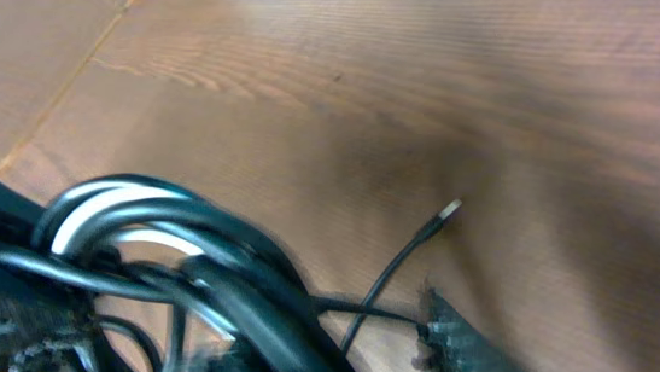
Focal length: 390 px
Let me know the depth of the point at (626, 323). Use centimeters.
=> 18.2
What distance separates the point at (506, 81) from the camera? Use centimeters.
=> 27.9
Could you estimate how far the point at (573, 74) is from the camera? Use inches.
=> 10.0
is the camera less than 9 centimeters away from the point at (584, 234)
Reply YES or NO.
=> NO
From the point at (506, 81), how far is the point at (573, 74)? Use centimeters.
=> 4.3
